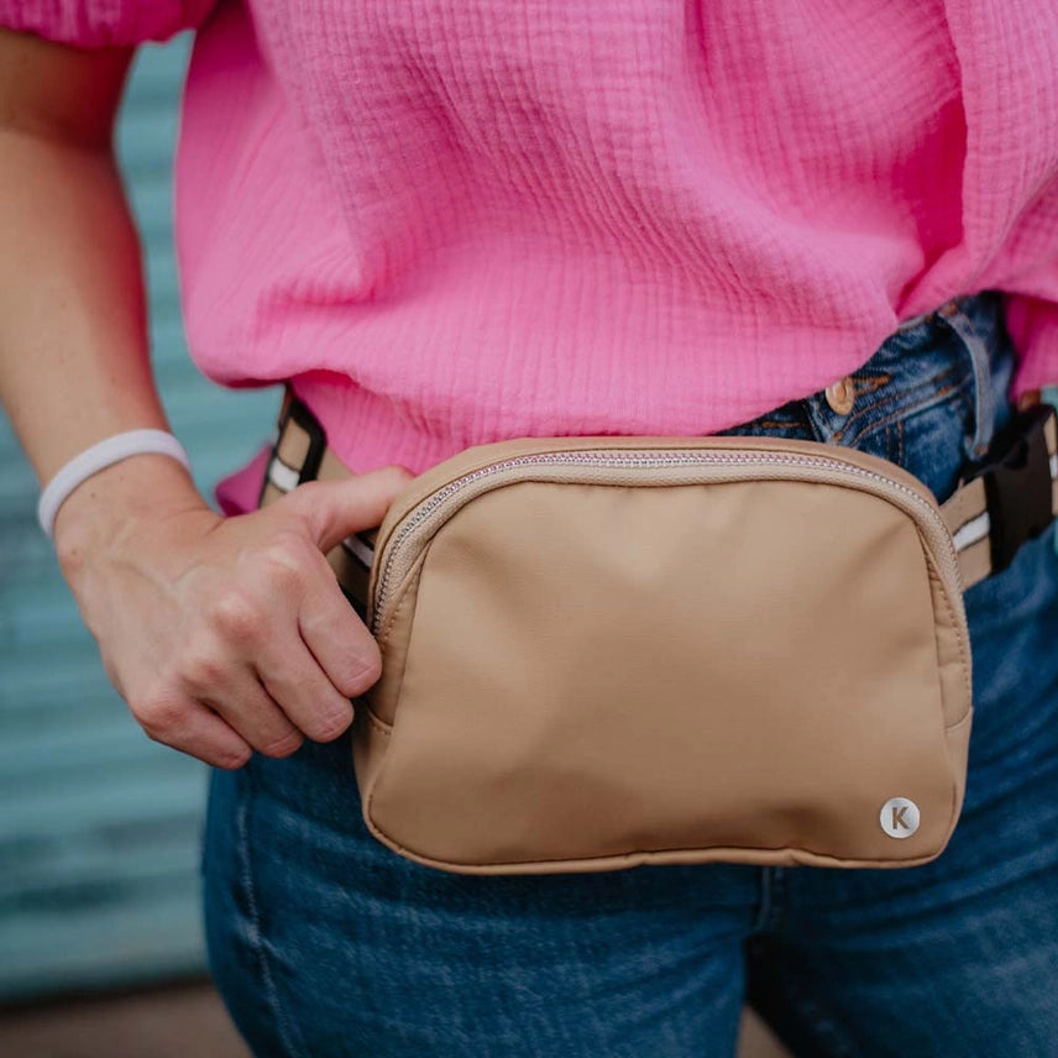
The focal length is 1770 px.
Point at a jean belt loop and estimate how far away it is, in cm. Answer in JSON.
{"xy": [979, 371], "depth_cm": 62.8}
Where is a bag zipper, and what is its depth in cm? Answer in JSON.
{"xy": [648, 460], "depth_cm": 56.6}
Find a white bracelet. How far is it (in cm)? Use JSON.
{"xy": [101, 462], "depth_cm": 62.6}
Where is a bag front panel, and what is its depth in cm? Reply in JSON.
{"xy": [669, 684], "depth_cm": 56.1}
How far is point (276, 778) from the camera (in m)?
0.63
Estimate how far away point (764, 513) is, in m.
0.57
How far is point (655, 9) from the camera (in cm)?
53.4
